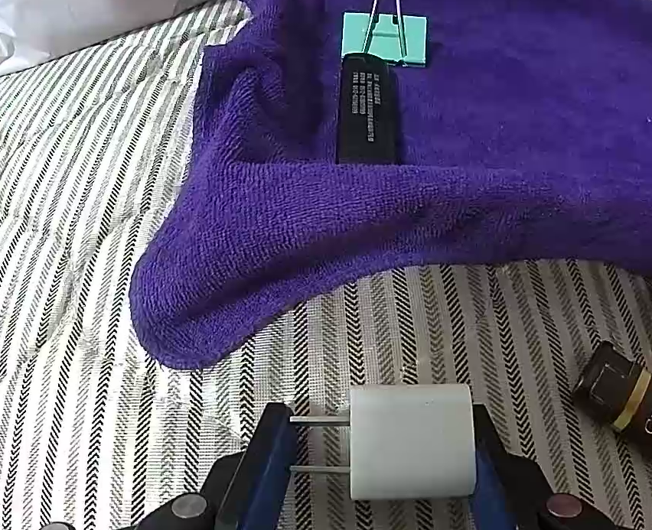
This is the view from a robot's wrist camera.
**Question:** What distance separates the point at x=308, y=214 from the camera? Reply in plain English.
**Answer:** Its depth is about 12.4 centimetres.

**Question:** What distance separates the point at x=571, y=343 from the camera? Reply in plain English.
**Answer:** Its depth is about 13.3 centimetres.

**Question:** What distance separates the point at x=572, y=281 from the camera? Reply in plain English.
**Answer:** Its depth is about 14.7 centimetres.

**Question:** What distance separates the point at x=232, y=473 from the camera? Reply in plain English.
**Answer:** Its depth is about 8.9 centimetres.

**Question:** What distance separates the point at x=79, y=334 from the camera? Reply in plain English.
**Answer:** Its depth is about 14.5 centimetres.

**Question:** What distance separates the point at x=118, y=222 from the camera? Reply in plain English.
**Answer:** Its depth is about 17.3 centimetres.

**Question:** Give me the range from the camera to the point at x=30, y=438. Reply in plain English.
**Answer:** Close to 12.2 centimetres.

